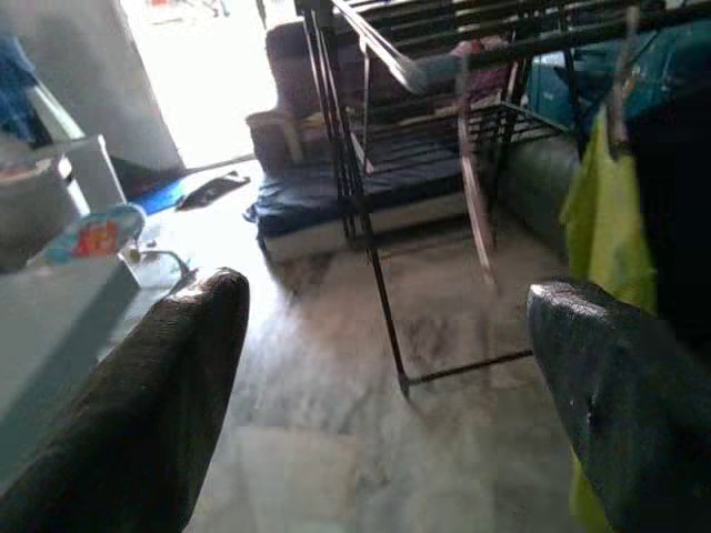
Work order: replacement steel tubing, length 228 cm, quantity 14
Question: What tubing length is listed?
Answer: 228 cm

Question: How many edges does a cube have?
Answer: A cube has 12 edges.

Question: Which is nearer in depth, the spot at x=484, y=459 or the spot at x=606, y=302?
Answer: the spot at x=606, y=302

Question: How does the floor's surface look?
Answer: Mottled grey and shiny

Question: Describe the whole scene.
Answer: This is a dim, cluttered room with a dark metal frame standing on a grey floor. Strong daylight comes in at the upper left, near a seat with a dark cushion, and yellow-green fabric hangs on the right. Two dark gripper fingers reach in from the lower edges.

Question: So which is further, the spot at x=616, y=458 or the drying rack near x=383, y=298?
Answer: the drying rack near x=383, y=298

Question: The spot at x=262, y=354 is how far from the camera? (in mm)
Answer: ~1363 mm

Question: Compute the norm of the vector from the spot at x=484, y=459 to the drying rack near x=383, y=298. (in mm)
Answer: ~415 mm

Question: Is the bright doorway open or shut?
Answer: Open

